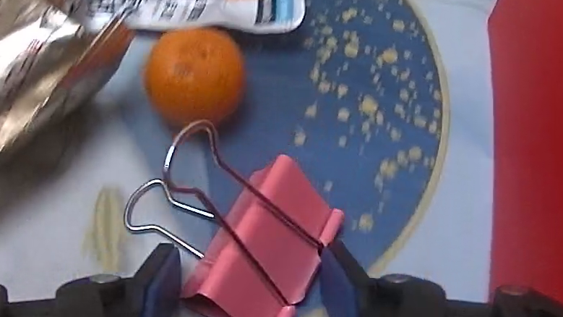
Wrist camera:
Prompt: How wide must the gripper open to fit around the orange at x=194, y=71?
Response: 3 centimetres

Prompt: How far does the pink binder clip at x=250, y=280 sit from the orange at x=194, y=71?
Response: 7 centimetres

